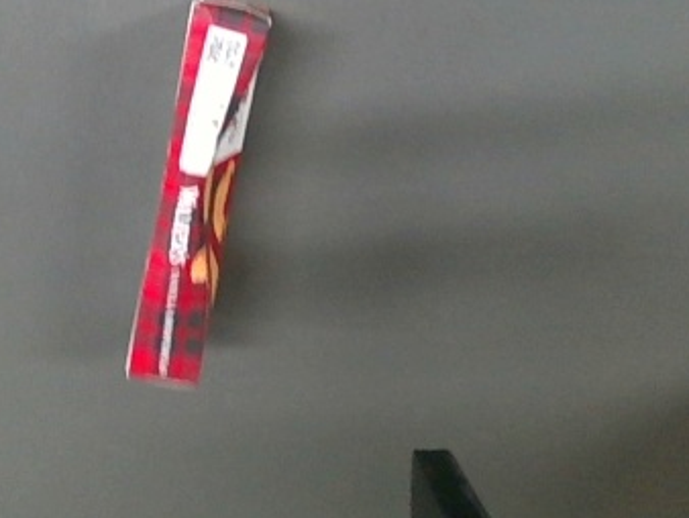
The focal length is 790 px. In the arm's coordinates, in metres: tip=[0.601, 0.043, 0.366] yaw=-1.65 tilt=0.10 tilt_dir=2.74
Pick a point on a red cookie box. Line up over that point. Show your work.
Red cookie box: pixel (198, 188)
Going straight down, the gripper lands at: (227, 154)
Offset right in the picture ≈ -0.012 m
Offset up in the picture ≈ -0.005 m
Picture right, in the arm's axes = (cos(yaw), sin(yaw)) = (cos(-1.65), sin(-1.65)) = (-0.079, -0.997)
Picture up, in the arm's axes = (-sin(yaw), cos(yaw)) = (0.997, -0.079)
Move = offset right × picture right + offset up × picture up = -0.012 × (-0.079, -0.997) + (-0.005) × (0.997, -0.079) = (-0.004, 0.012) m
New position = tip + move = (0.601, 0.043) + (-0.004, 0.012) = (0.597, 0.055) m
Length of the move = √((-0.004)² + 0.012²) = 0.013 m
Lined up before the move (within 0.02 m)? 0.013 < 0.02, so yes
